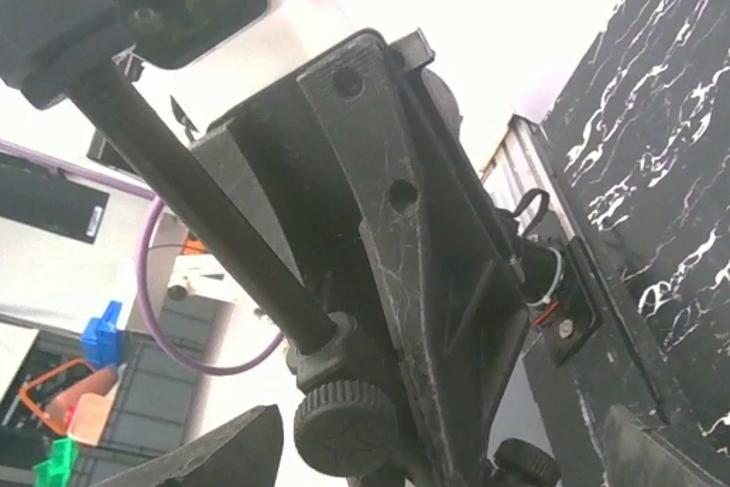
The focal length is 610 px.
- the round knob located at (x=343, y=425) grasp width: 0.9 inches.
- depth of the round knob located at (x=343, y=425): 5.1 inches.
